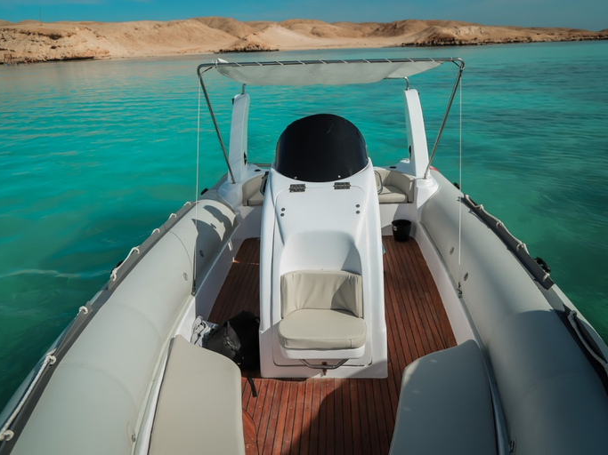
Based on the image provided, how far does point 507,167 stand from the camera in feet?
30.9

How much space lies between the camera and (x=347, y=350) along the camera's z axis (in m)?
2.26

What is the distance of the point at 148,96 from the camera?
19084mm

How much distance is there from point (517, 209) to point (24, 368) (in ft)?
23.9

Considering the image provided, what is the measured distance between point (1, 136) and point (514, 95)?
1808 centimetres

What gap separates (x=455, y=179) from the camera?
29.3ft

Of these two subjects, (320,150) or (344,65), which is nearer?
(320,150)

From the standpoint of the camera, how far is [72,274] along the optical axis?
18.0 feet

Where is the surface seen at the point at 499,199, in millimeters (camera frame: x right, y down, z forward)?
(3543, -507, 7811)

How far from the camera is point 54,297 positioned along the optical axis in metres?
4.99

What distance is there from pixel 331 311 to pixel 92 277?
13.5 ft

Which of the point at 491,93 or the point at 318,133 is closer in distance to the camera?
the point at 318,133

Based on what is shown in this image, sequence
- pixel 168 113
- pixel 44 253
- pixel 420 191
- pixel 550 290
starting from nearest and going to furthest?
pixel 550 290 < pixel 420 191 < pixel 44 253 < pixel 168 113

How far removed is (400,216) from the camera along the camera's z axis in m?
4.40

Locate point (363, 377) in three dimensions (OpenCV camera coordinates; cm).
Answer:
(36, 90, 257)

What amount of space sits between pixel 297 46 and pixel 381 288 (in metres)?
78.4

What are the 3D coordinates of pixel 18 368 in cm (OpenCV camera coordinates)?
(-266, 131, 391)

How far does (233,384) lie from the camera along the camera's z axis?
2.13 metres

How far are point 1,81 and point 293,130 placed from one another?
1182 inches

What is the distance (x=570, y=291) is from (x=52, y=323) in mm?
5835

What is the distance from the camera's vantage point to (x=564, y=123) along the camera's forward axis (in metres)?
12.9

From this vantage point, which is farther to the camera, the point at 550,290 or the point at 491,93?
the point at 491,93

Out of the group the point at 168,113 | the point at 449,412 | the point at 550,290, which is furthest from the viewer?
the point at 168,113
